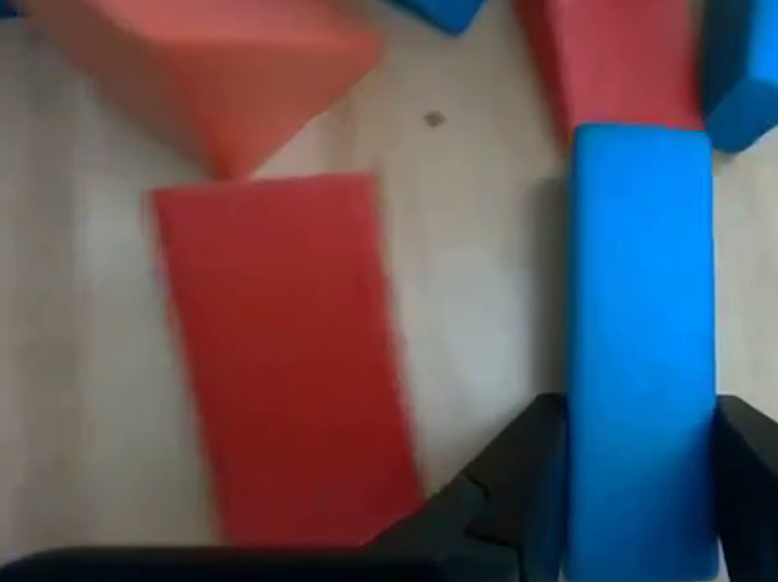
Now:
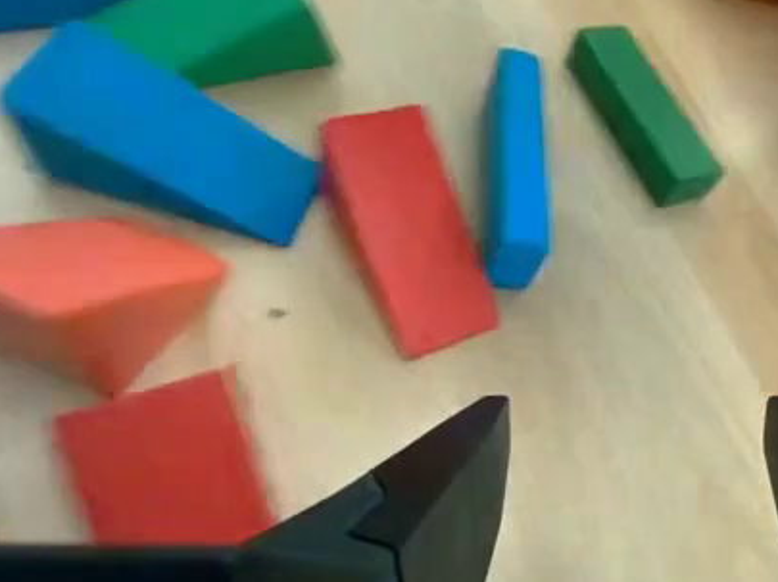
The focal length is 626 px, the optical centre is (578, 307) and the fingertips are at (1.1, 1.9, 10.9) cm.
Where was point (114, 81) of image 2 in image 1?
out of view
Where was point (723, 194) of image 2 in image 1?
out of view
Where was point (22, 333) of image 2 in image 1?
[128, 71]
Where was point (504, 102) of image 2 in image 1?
out of view
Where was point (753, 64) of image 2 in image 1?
out of view
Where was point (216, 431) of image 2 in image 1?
[341, 251]
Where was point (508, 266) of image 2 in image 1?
[731, 117]
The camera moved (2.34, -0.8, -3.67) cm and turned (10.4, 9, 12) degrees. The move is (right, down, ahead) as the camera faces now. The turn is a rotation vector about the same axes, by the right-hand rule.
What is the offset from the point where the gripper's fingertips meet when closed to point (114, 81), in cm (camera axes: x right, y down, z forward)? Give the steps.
Match in image 1: out of view, so can't triangulate
Depth ≈ 14.6 cm
Right of the camera ≈ -11.0 cm
Down from the camera ≈ -5.4 cm
Offset = (right, down, depth) - fingertips = (-11.0, -5.4, 14.6) - (1.1, 1.9, 10.9) = (-12.1, -7.3, 3.7) cm
Would the fingertips close on that exact spot? no
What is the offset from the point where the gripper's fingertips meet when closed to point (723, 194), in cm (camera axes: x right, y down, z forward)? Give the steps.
Match in image 1: out of view, so can't triangulate
Depth ≈ 23.7 cm
Right of the camera = (x - centre x) * depth / focal length = (723 - 578) * 23.7 / 626 = 5.5 cm
Down from the camera = (y - centre y) * depth / focal length = (194 - 307) * 23.7 / 626 = -4.3 cm
Offset = (right, down, depth) - fingertips = (5.5, -4.3, 23.7) - (1.1, 1.9, 10.9) = (4.4, -6.2, 12.8) cm
Would the fingertips close on that exact spot? no
